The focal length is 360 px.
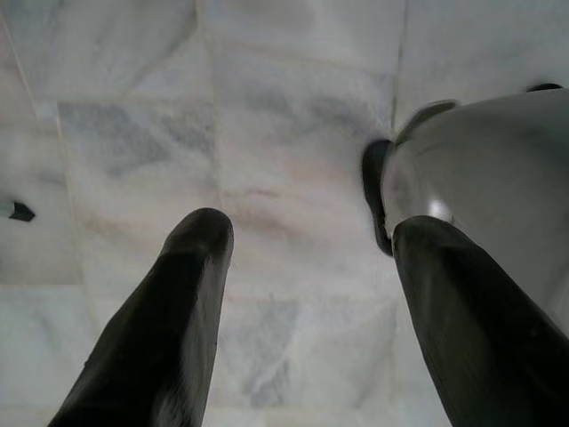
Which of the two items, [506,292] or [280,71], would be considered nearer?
[506,292]

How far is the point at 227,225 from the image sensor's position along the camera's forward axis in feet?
0.325

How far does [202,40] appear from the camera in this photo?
0.547m

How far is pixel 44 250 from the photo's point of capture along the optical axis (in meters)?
0.661

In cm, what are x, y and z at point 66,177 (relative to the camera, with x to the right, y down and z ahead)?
(-38.7, -6.2, 62.2)

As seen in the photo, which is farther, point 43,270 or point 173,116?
point 43,270

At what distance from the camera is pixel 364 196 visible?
59.1 centimetres

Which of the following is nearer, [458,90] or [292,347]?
[458,90]

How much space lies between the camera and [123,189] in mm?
617

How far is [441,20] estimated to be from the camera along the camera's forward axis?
51.7cm

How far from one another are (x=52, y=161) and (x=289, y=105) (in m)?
0.418

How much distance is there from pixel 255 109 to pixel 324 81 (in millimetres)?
114

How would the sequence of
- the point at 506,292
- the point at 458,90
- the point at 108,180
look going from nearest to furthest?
1. the point at 506,292
2. the point at 458,90
3. the point at 108,180

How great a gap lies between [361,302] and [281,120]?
33.9 centimetres

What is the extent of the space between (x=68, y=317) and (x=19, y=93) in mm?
410

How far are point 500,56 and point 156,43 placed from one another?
513 mm

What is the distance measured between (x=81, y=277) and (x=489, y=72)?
0.765 meters

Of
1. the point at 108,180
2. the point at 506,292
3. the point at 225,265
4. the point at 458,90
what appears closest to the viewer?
the point at 506,292

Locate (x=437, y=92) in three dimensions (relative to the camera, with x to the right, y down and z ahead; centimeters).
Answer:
(22.2, -18.1, 54.0)

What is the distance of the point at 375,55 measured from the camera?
0.537 meters

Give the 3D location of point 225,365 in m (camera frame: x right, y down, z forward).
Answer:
(-0.122, 0.288, 0.683)

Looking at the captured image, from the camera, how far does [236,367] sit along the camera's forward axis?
26.87 inches

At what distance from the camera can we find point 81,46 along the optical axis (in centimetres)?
56.6
